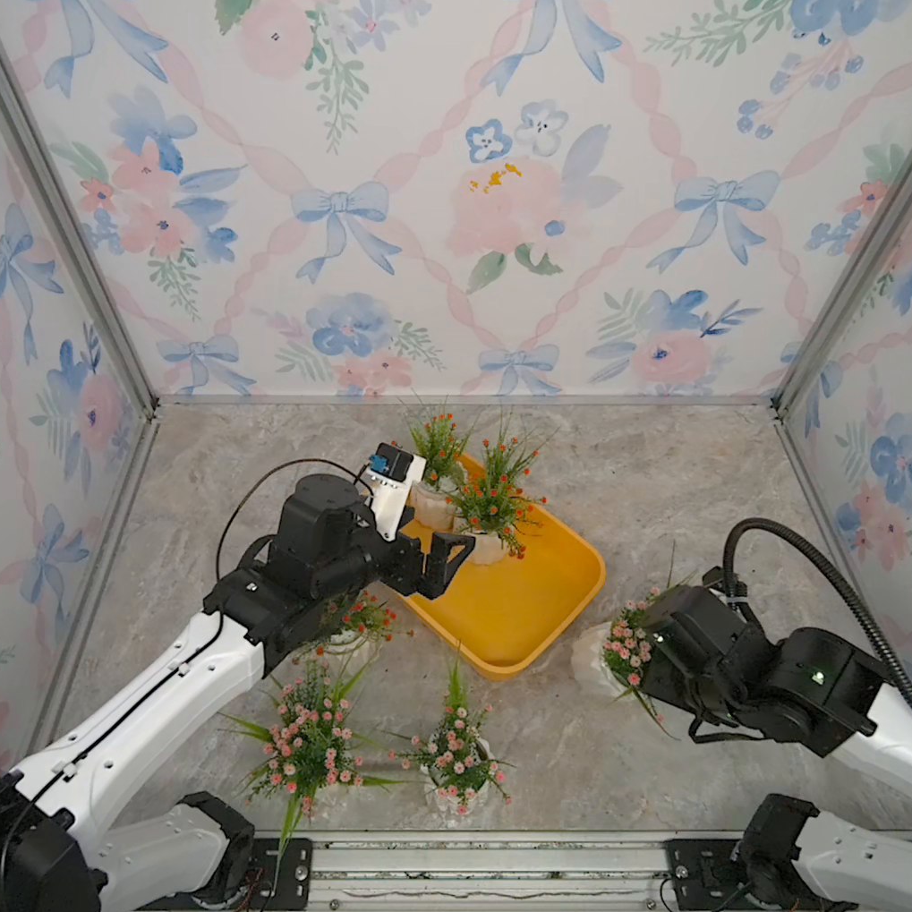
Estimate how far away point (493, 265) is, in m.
1.049
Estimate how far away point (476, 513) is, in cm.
90.3
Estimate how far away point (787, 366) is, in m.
1.210
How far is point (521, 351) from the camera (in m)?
1.187
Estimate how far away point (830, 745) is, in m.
0.497
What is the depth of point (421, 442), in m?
0.975
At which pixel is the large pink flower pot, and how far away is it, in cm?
(311, 746), 69.3 cm
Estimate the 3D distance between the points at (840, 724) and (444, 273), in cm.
81.7
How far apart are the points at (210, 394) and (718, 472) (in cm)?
91.8
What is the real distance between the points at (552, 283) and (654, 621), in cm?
66.2
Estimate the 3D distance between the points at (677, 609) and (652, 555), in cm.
48.9
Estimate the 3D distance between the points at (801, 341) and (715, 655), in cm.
83.0
